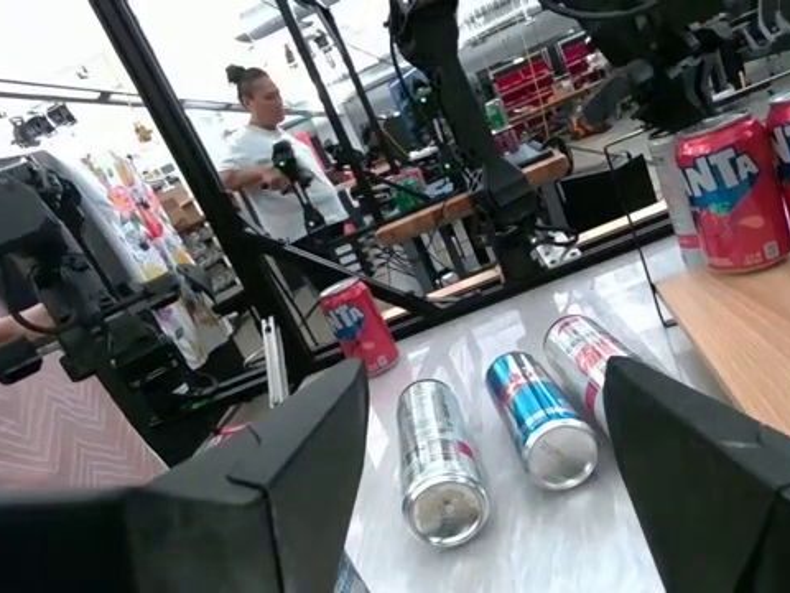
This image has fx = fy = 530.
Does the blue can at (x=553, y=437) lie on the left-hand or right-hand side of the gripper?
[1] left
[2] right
2
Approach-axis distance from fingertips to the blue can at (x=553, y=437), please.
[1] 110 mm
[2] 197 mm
2
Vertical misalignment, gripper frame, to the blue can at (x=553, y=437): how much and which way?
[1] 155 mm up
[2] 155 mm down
2
